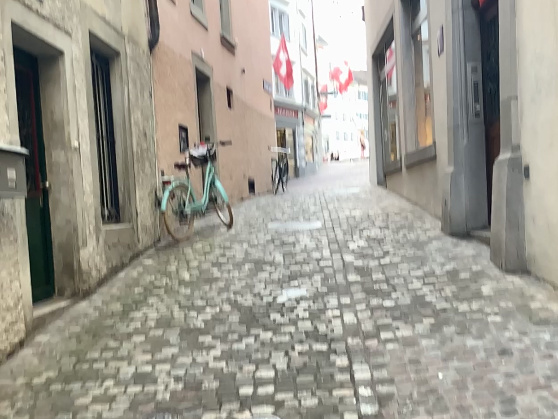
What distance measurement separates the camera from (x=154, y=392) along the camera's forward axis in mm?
3548

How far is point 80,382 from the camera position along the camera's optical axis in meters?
3.75

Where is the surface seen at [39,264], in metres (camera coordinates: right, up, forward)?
(-1.59, -0.37, 4.87)

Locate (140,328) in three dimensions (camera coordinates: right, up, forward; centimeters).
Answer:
(-90, -77, 470)

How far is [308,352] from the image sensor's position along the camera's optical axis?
4.02 metres

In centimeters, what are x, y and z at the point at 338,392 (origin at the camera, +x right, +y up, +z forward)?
(29, -87, 338)

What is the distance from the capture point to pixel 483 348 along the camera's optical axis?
3.76 meters

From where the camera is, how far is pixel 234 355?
4.05 metres

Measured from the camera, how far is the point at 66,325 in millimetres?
4865

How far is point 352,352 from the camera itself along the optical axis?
156 inches

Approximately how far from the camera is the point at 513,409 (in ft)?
9.73

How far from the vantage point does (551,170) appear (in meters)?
4.66
